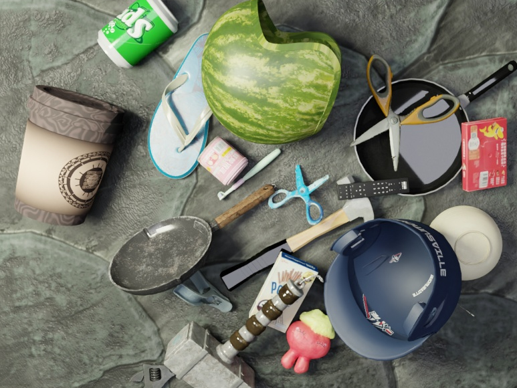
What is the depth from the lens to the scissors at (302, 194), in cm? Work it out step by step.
Opposite edges: (269, 197), (322, 219)
Physical size across the line of sight ≈ 11.0 cm
Size in the image = √((322 − 269)² + (219 − 197)²) = 57 px
Focal length ≈ 610 px
Depth = focal length × physical size ÷ size in the image = 610 × 11.0 ÷ 57 = 117.7 cm
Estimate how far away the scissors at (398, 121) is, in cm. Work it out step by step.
Opposite edges: (367, 61), (458, 108)
Physical size across the line of sight ≈ 19.5 cm
Size in the image = √((458 − 367)² + (108 − 61)²) = 102 px
Depth = focal length × physical size ÷ size in the image = 610 × 19.5 ÷ 102 = 116.6 cm
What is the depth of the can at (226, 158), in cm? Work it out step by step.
Opposite edges: (207, 145), (239, 174)
Physical size across the line of sight ≈ 8.3 cm
Size in the image = √((239 − 207)² + (174 − 145)²) = 43 px
Depth = focal length × physical size ÷ size in the image = 610 × 8.3 ÷ 43 = 117.7 cm
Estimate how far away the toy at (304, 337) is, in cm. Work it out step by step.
Opposite edges: (282, 365), (328, 318)
Physical size across the line of sight ≈ 13.1 cm
Size in the image = √((328 − 282)² + (365 − 318)²) = 66 px
Depth = focal length × physical size ÷ size in the image = 610 × 13.1 ÷ 66 = 121.1 cm
